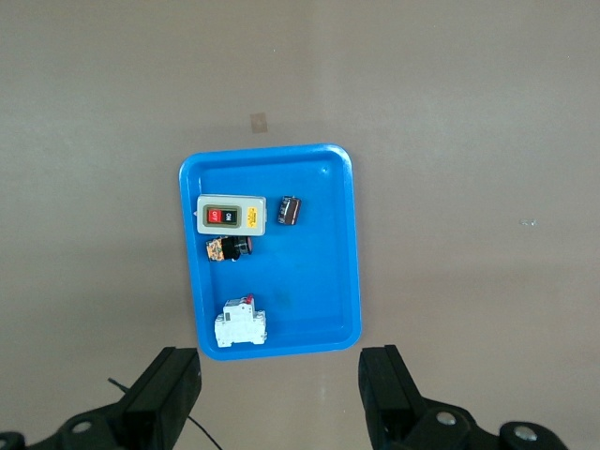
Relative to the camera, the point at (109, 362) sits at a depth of 0.613 meters.
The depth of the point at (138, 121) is 0.561 meters.
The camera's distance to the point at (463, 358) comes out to 0.639 meters.
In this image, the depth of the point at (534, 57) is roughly 0.573 meters.
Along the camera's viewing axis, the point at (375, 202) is 0.594 meters out.
